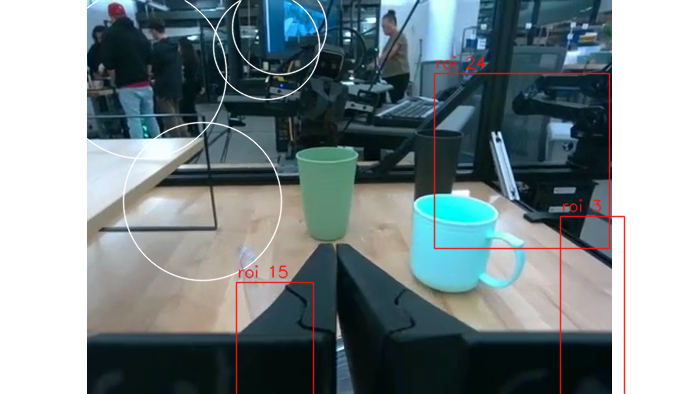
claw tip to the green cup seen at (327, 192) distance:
15 inches
